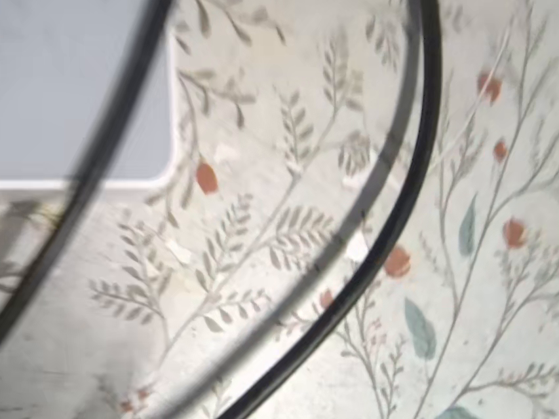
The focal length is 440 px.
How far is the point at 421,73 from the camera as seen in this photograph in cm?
20.4

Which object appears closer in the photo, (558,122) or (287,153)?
(287,153)

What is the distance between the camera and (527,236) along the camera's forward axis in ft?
0.717

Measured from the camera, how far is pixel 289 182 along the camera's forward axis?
0.558 ft

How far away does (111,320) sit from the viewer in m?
0.133

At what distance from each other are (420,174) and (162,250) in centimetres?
10.7

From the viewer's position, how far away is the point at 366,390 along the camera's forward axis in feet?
0.571

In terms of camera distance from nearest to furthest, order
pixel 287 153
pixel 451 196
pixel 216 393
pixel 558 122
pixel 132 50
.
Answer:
pixel 132 50
pixel 216 393
pixel 287 153
pixel 451 196
pixel 558 122

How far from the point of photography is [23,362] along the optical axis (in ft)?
0.387

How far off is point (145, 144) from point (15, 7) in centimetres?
5.0

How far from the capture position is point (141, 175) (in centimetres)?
12.3

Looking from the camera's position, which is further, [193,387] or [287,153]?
[287,153]

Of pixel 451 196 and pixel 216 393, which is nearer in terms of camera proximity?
pixel 216 393

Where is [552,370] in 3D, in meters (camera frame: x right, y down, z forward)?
(0.106, 0.064, 0.216)

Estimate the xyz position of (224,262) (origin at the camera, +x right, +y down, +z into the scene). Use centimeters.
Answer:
(-2.0, 1.7, 15.4)

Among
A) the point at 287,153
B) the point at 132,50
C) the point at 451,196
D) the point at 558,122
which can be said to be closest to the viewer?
the point at 132,50

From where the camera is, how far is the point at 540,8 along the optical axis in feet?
0.776

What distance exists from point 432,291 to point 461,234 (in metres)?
0.025

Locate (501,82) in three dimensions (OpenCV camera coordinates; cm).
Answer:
(8.5, -4.7, 22.2)

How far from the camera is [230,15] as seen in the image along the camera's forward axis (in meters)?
0.168

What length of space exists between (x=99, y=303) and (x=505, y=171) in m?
0.172

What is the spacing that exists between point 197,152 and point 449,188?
104mm
